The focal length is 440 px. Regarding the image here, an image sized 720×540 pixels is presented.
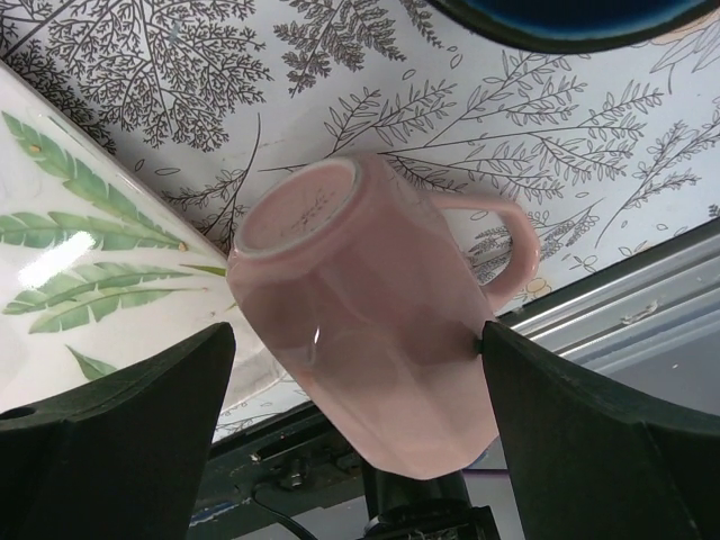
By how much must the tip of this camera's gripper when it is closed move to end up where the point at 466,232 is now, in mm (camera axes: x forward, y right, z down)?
(52, 50, -38)

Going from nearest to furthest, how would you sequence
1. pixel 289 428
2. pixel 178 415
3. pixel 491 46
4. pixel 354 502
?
pixel 178 415, pixel 491 46, pixel 289 428, pixel 354 502

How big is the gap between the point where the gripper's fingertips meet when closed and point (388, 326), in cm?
2.2

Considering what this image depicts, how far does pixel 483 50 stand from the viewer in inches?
5.91

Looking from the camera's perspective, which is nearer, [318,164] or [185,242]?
[318,164]

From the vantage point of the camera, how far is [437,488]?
245 millimetres

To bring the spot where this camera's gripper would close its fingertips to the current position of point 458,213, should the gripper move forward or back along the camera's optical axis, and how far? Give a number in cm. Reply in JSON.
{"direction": "forward", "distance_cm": 4.4}

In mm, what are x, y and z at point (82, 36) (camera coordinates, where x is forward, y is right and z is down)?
(132, -84, -72)

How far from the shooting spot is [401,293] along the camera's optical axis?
13.1 centimetres

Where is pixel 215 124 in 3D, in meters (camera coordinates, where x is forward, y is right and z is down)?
(0.155, -0.051, -0.053)

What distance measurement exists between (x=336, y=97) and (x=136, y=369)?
10.9 cm

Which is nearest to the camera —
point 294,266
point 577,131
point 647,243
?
point 294,266

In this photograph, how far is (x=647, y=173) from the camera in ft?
0.632

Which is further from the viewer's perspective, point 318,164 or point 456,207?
point 456,207

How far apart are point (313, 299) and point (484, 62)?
0.102 metres

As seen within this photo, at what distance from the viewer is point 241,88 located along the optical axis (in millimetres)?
148

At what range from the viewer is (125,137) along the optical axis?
0.153 meters

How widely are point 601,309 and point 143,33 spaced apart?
0.845 ft

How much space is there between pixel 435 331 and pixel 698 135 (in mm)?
148

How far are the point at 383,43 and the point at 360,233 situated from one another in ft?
0.222

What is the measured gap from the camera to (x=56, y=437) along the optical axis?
6.3 cm

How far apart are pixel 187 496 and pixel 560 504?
87mm

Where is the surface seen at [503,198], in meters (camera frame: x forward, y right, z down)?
(0.190, 0.061, -0.033)

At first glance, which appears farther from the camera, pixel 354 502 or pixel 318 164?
pixel 354 502

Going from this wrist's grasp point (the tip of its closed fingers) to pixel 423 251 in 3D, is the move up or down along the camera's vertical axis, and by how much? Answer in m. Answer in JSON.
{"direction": "up", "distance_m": 0.026}

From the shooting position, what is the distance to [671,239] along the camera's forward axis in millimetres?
224

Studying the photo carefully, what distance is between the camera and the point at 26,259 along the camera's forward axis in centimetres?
17.4
